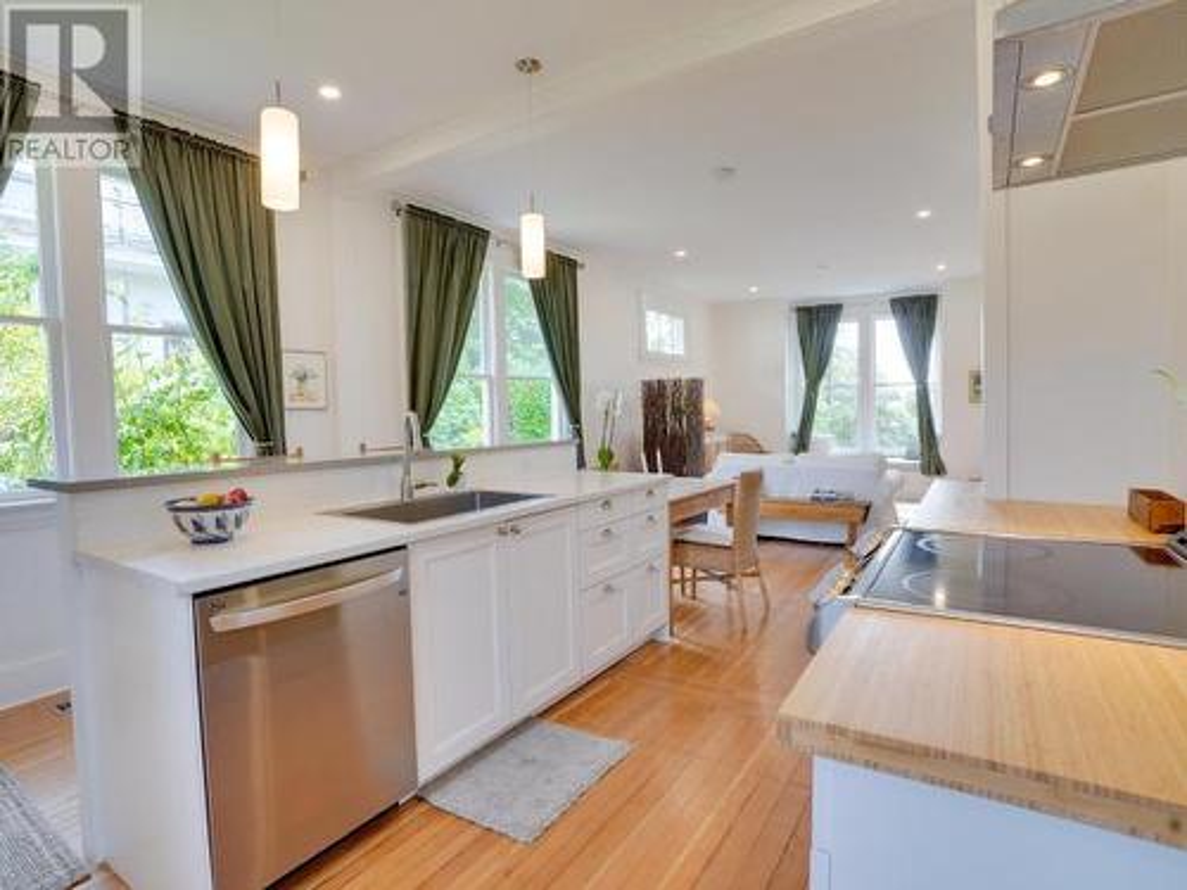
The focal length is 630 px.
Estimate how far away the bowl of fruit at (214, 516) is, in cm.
175.5
